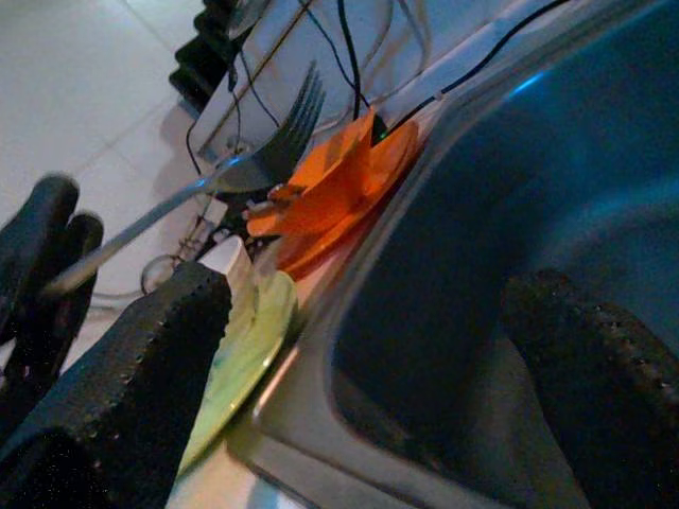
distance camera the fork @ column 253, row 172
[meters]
0.184m
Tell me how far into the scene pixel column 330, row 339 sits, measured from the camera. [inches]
12.3in
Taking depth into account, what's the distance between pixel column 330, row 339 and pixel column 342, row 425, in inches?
3.5in
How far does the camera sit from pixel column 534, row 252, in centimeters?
43.3cm
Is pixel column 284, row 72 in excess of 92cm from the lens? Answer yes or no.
no
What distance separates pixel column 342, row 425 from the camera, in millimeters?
229mm
